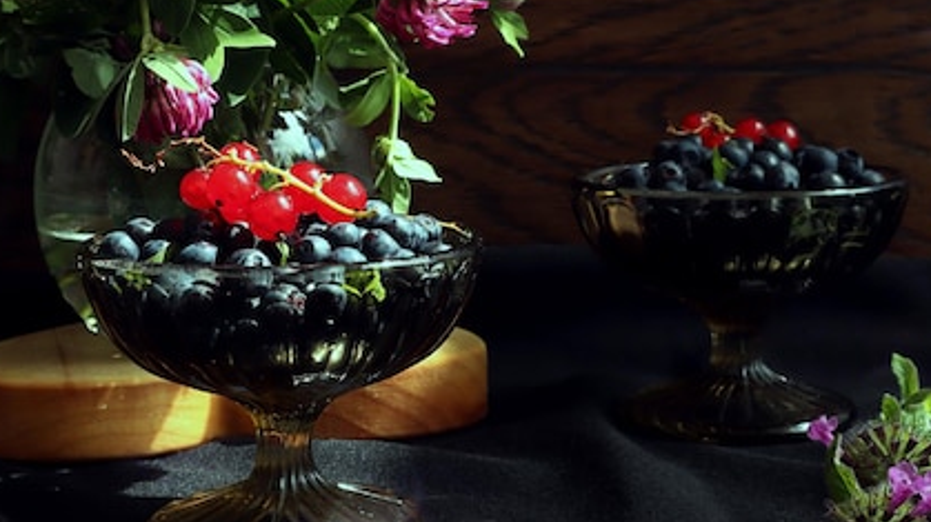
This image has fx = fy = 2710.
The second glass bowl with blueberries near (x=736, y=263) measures 0.10m across.
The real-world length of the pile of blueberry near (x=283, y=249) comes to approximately 0.10m.
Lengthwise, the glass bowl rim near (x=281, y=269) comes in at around 0.11m.
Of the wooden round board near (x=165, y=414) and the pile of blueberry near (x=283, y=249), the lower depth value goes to the pile of blueberry.
